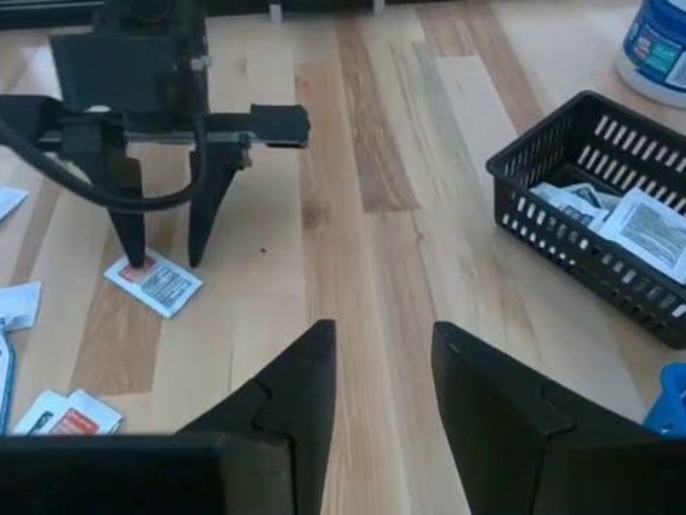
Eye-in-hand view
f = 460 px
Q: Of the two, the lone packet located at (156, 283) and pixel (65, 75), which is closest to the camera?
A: Pixel (65, 75)
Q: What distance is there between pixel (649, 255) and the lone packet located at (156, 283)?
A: 30 cm
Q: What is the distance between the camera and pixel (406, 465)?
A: 23 cm
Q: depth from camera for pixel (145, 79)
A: 21 cm
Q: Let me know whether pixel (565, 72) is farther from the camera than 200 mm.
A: Yep
